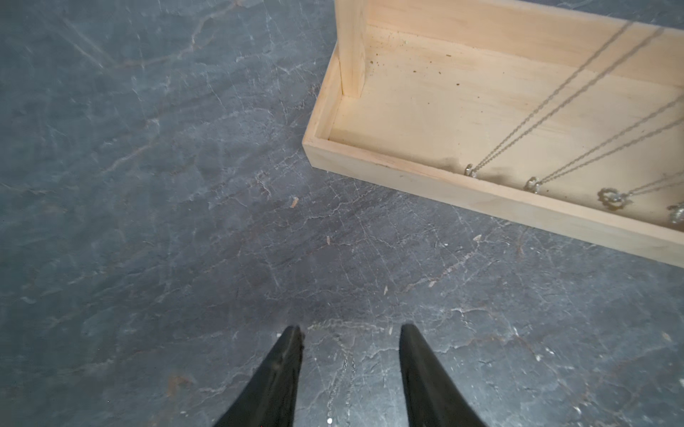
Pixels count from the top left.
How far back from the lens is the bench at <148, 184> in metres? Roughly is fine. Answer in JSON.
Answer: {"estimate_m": 0.20}
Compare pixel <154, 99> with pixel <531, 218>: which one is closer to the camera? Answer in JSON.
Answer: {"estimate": "pixel <531, 218>"}
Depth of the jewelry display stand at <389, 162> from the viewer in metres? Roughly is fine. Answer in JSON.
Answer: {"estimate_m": 0.16}
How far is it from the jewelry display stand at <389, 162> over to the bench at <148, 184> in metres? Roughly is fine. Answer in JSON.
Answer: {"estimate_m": 0.20}
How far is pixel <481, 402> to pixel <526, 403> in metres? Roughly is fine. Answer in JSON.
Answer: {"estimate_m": 0.03}
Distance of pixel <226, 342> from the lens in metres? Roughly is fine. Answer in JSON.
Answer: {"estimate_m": 0.17}
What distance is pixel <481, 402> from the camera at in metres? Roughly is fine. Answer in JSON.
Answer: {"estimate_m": 0.15}
